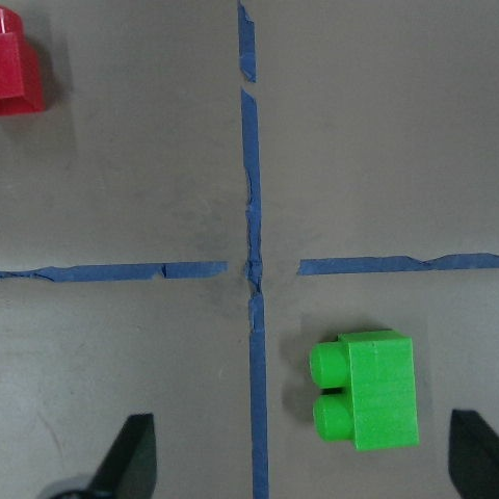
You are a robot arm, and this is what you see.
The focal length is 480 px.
In this photo, which way should my eyes move to go from the green block at column 369, row 411 to the red block at column 2, row 72, left or right?
Answer: left
Of the two sideways gaps around the green block at column 369, row 411, is the gap to the left border the smaller one?
Answer: no
Viewed upside down, would the red block at column 2, row 72 look lower in the photo than the green block at column 369, row 411?
Answer: yes
